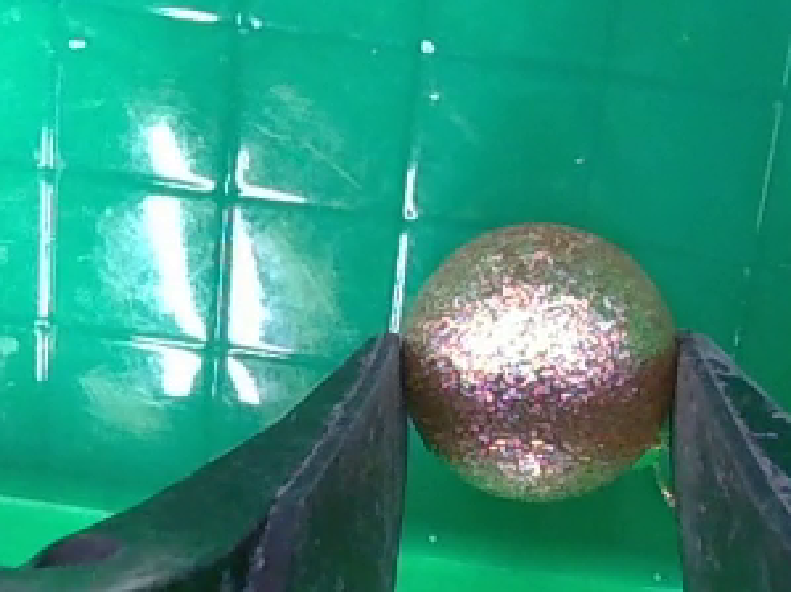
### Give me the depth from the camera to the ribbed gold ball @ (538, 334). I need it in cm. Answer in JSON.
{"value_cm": 12.9}

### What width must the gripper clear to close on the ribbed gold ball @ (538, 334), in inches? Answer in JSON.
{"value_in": 1.4}

